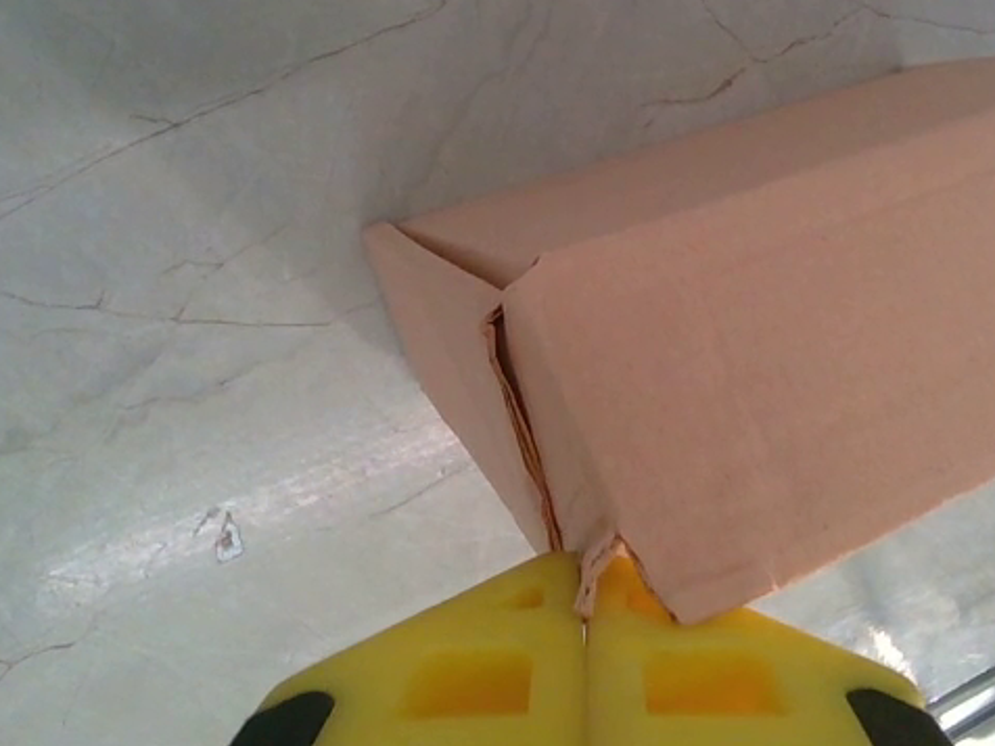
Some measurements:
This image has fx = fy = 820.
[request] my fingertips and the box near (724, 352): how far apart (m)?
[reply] My estimate: 0.03 m.
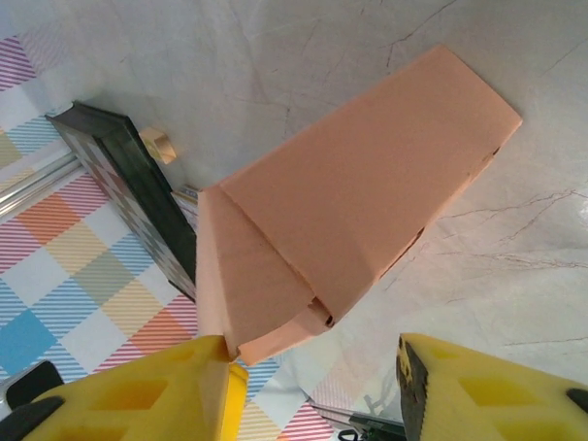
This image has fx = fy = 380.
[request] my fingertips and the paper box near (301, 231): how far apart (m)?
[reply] My estimate: 0.03 m.
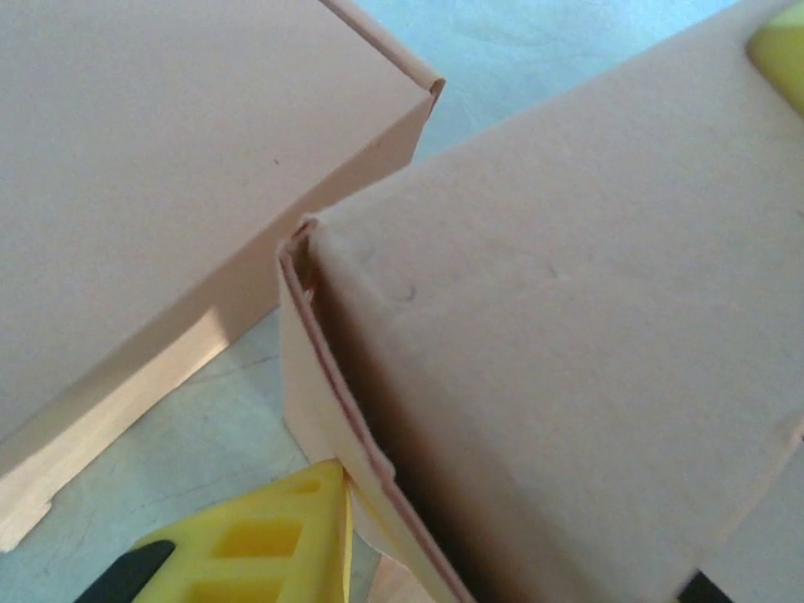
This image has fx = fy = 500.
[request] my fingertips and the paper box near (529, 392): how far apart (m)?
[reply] My estimate: 0.04 m.
